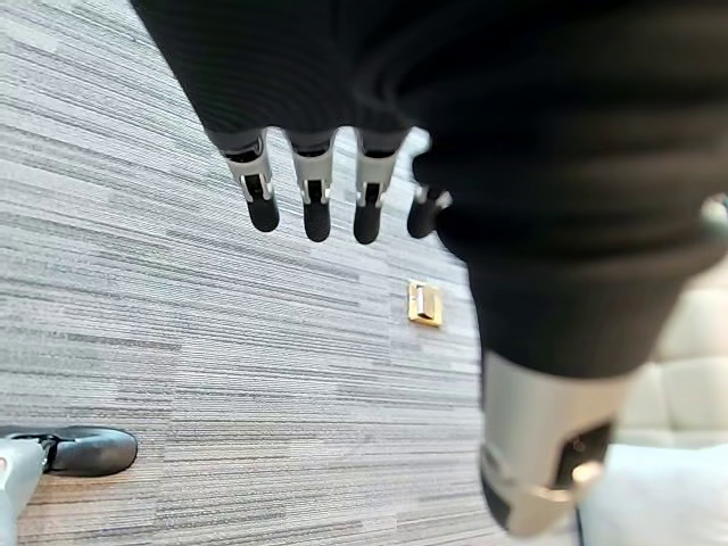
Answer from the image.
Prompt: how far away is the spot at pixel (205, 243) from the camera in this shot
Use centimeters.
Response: 63.5 cm.

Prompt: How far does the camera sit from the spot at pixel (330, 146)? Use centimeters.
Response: 14.1 cm.

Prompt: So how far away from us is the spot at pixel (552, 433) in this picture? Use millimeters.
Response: 66 mm.

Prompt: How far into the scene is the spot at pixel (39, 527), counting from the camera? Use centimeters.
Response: 44.4 cm.

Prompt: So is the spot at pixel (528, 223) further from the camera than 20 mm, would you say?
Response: Yes.

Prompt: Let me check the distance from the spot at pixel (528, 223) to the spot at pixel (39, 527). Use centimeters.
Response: 66.5 cm.

